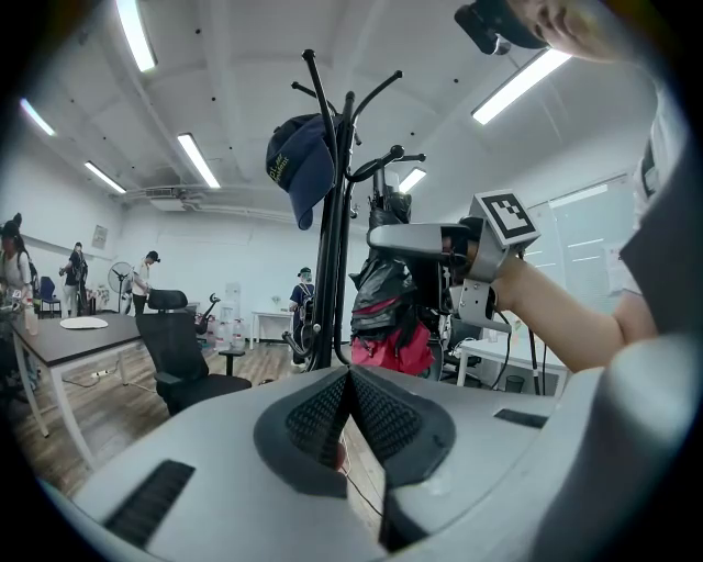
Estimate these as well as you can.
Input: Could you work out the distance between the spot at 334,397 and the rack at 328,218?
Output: It's about 26.0 cm.
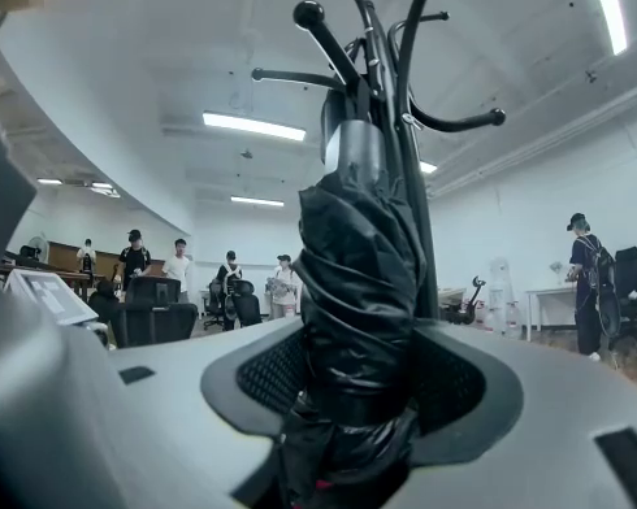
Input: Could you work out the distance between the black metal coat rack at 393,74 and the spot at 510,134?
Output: It's about 384.3 cm.
